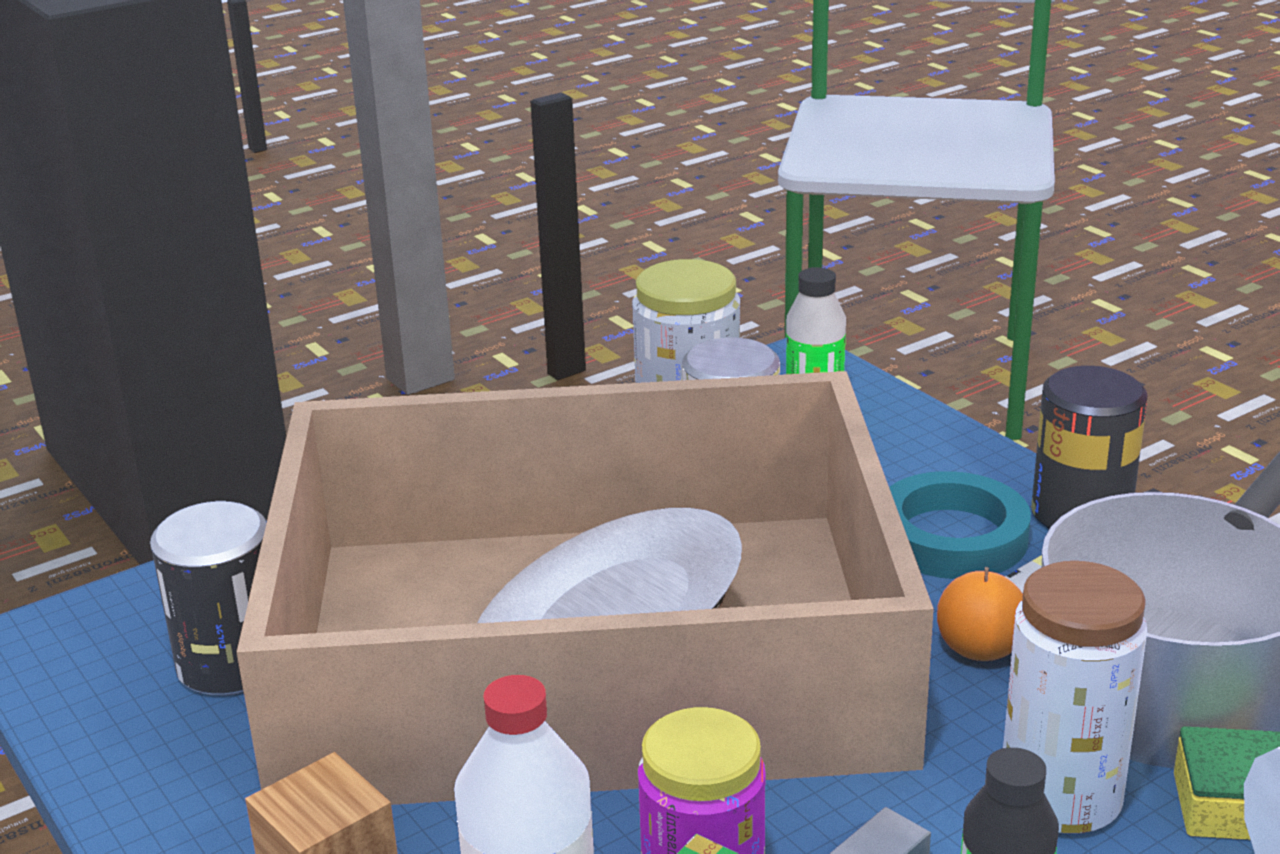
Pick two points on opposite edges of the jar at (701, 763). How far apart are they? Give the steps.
Real size ≈ 7.2 cm
Endpoints: (701, 707), (701, 835)
Size in pixels = 835 - 707 = 128 px
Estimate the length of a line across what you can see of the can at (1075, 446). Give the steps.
Real size ≈ 7.2 cm
Endpoints: (1037, 443), (1139, 453)
Size in pixels = √((1139 - 1037)² + (453 - 443)²) = 102 px
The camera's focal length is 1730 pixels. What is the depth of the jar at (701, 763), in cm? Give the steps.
Distance = focal length × real size / size in pixels = 1730 × 7.2 / 128 = 97.3 cm
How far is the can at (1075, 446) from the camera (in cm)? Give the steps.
Distance = focal length × real size / size in pixels = 1730 × 7.2 / 102 = 122.1 cm
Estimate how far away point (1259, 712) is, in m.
1.037
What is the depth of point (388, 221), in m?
2.974
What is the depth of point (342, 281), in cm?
359.4
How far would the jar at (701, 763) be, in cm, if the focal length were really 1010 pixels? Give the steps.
Distance = focal length × real size / size in pixels = 1010 × 7.2 / 128 = 56.8 cm
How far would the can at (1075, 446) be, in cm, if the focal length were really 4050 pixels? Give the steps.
Distance = focal length × real size / size in pixels = 4050 × 7.2 / 102 = 285.9 cm
